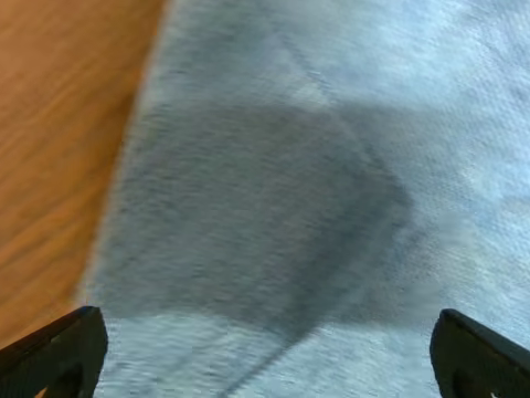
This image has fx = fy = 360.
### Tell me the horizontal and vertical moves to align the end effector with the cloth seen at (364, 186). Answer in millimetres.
right by 40, up by 15

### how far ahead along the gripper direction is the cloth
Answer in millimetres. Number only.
58

